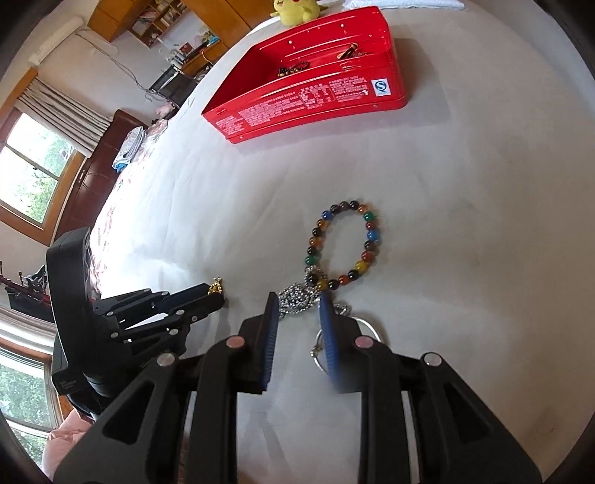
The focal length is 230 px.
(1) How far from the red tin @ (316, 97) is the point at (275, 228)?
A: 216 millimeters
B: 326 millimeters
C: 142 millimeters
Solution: C
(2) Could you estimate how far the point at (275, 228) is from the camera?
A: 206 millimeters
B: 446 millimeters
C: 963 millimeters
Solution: A
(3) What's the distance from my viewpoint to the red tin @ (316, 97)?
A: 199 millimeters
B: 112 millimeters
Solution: A
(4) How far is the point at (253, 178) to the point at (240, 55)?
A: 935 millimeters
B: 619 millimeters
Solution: B
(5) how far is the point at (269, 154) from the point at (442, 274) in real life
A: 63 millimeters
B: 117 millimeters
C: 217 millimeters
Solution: C
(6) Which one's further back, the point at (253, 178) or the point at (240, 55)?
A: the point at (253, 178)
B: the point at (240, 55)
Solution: B
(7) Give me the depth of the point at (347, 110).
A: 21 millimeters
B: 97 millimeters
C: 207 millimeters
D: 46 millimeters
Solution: C
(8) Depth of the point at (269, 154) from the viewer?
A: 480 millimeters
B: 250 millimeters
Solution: B
